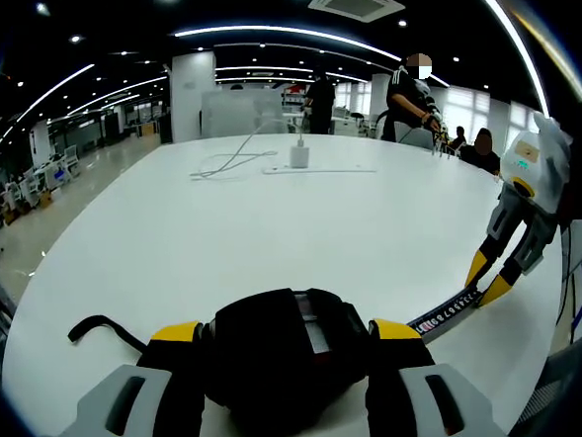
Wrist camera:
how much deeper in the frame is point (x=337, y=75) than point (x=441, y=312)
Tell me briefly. Just about 480.9 cm.
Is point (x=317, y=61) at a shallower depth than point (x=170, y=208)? no
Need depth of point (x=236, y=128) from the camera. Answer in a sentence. I'd say 103.1 cm.
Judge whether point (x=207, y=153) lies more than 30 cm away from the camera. yes
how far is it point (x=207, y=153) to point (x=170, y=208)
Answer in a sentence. That's roughly 39.3 cm.
